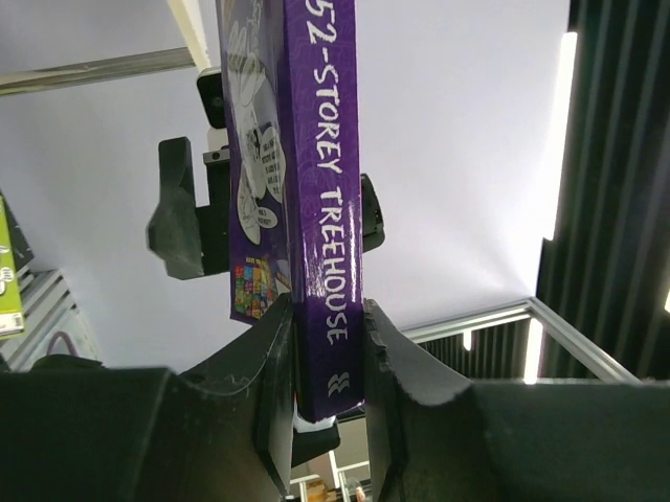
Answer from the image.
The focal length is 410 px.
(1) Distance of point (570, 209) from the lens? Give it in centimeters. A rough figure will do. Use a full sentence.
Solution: Point (570, 209) is at a depth of 242 centimeters.
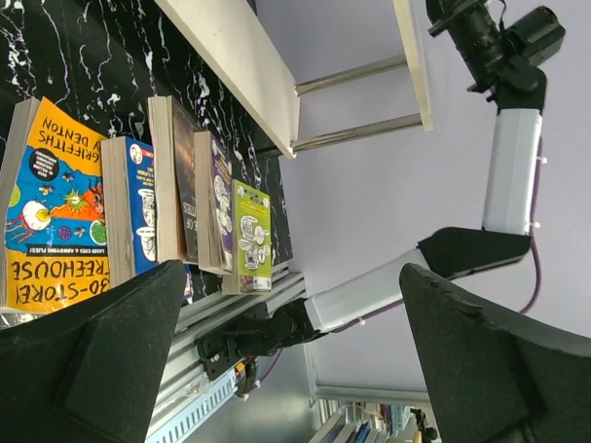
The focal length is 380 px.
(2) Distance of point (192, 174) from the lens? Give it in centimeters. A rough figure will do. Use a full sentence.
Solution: Point (192, 174) is at a depth of 52 centimeters.
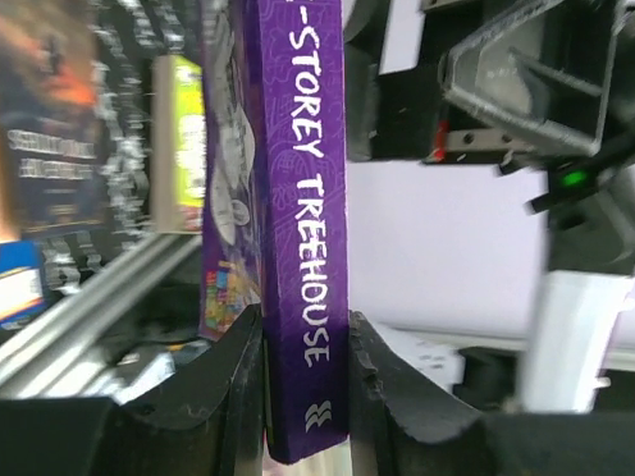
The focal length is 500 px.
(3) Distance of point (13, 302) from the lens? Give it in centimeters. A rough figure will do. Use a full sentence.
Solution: Point (13, 302) is at a depth of 37 centimeters.
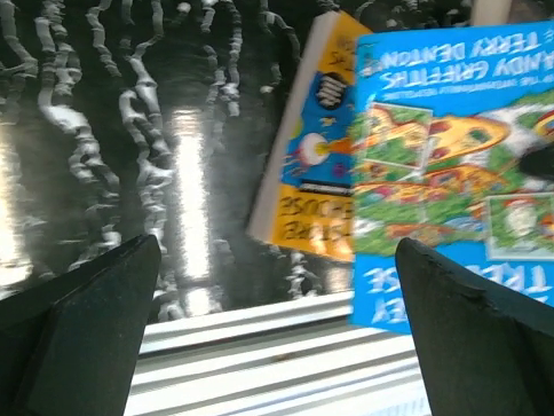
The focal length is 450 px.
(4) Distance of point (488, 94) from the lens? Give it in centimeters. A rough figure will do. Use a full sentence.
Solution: Point (488, 94) is at a depth of 26 centimeters.
